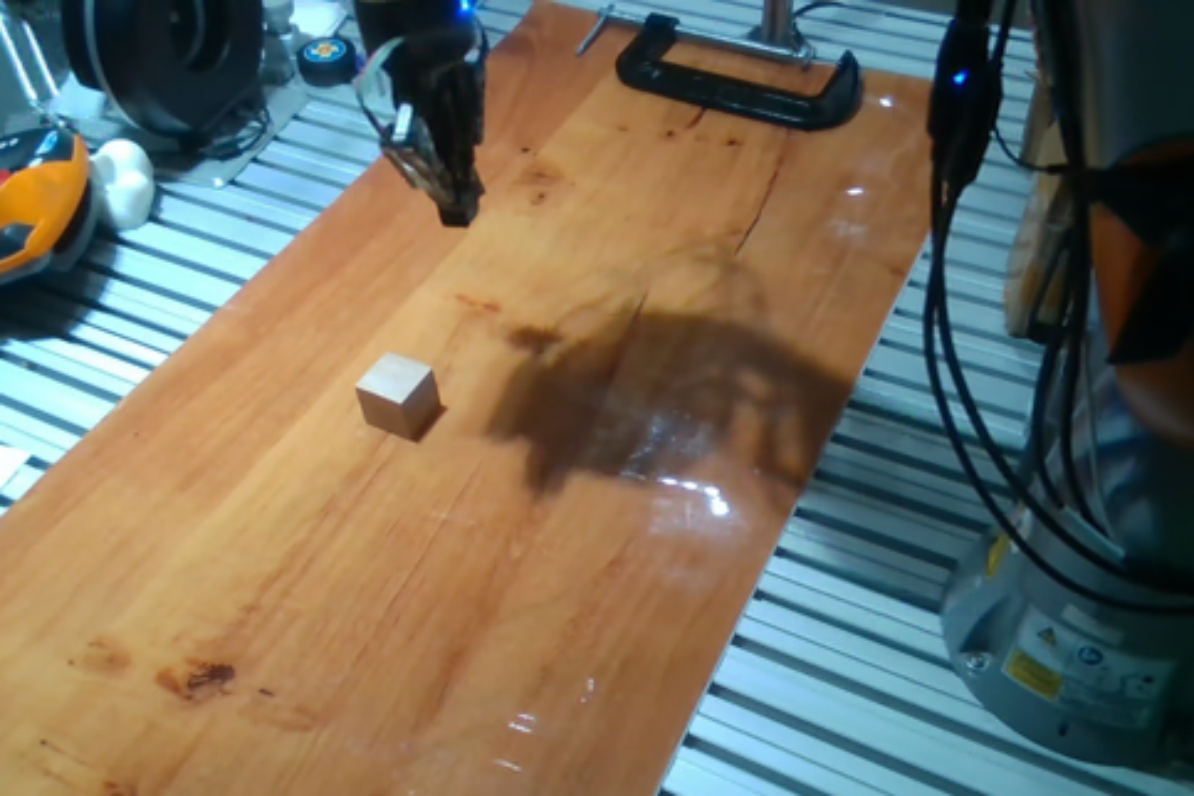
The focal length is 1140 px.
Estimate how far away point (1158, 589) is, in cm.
65.7
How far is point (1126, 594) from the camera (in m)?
0.668
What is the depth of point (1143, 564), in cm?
65.6
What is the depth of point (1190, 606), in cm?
66.0
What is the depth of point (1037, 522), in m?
0.702
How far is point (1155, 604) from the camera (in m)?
0.663
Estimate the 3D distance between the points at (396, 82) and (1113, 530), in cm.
52.8
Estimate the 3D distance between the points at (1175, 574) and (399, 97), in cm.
56.6
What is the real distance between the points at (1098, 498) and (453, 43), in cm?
49.3
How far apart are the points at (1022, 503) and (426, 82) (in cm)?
47.5
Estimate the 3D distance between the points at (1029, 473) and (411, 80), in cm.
47.1
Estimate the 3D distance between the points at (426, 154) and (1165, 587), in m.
0.536
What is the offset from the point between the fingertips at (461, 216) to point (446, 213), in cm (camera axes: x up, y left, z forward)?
-0.2, 0.9, -1.9
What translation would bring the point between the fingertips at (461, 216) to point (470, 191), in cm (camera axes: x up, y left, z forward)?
1.6, -0.9, -1.1
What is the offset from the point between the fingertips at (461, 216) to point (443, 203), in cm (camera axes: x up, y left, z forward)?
0.4, 0.9, -2.7
